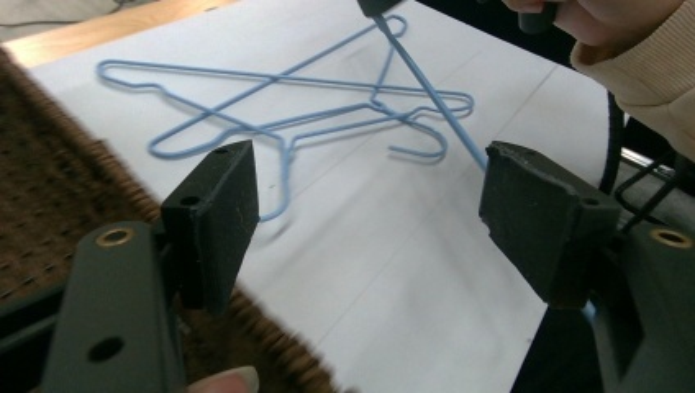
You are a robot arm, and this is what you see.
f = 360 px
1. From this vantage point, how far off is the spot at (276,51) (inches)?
16.6 in, roughly.
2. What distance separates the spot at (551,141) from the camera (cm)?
The spot at (551,141) sits about 38.3 cm away.
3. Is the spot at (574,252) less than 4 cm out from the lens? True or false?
False
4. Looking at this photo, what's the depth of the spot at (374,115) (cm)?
The camera is 37.2 cm from the spot at (374,115).
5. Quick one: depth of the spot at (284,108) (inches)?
Roughly 14.1 in from the viewpoint.
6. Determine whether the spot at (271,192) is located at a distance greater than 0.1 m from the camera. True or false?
True
